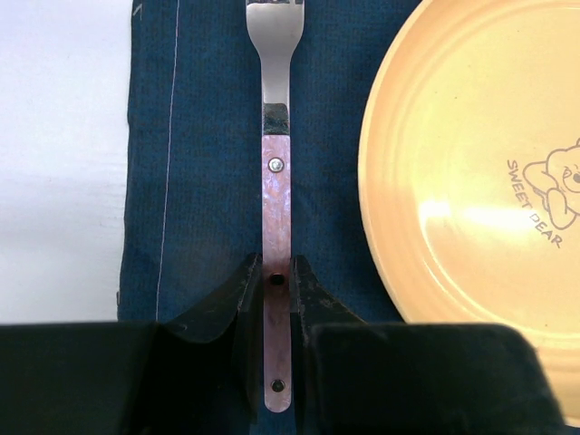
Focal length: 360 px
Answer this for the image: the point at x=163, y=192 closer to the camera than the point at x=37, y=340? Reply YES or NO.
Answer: NO
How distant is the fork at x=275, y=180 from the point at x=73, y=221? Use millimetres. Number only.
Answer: 96
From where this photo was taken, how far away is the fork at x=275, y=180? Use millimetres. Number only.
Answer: 144
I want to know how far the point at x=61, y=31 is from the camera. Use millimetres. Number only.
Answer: 161
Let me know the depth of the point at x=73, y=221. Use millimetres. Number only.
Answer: 161
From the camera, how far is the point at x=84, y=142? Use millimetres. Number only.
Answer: 161
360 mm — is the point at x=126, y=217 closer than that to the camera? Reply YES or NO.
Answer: YES
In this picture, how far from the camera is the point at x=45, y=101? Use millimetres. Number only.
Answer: 161
